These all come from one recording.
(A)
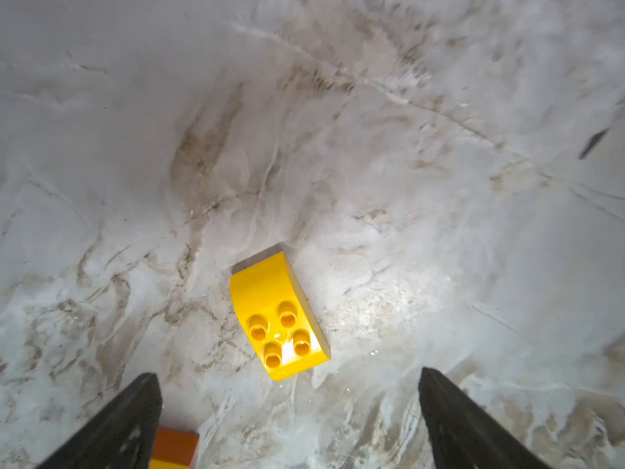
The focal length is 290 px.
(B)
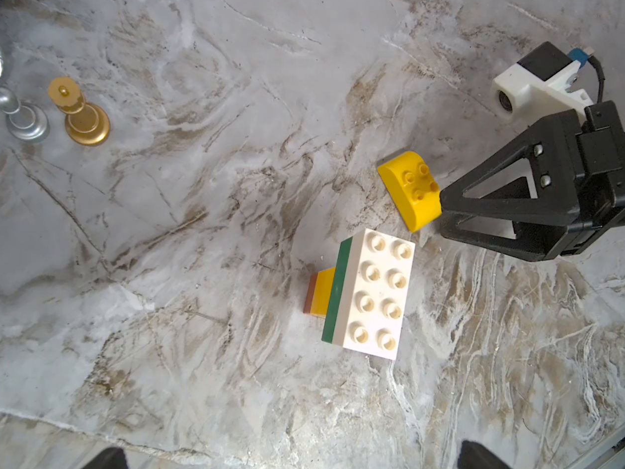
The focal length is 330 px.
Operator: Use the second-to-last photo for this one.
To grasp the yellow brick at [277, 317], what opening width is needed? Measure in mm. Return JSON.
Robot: {"estimate_mm": 35}
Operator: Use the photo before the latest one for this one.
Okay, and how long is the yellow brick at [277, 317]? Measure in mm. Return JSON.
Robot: {"estimate_mm": 58}
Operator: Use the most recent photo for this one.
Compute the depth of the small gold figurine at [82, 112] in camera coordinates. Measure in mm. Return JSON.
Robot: {"estimate_mm": 224}
